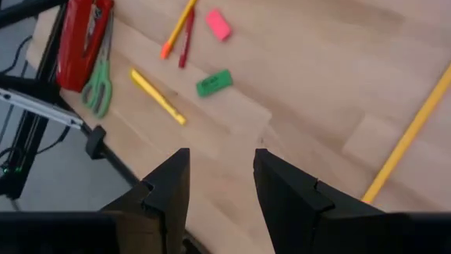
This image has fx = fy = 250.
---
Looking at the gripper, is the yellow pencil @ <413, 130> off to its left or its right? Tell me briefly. For the yellow pencil @ <413, 130>, it's right.
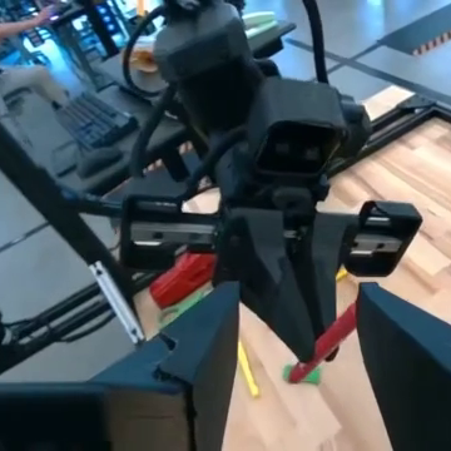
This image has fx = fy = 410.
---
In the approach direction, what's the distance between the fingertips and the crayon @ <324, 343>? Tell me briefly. About 52 mm.
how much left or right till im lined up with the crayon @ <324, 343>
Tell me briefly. Close to 16 mm right.
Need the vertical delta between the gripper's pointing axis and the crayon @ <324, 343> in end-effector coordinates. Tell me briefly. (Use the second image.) 53 mm down relative to the gripper axis.
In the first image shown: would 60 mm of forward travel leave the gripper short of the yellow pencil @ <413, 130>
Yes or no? Yes.
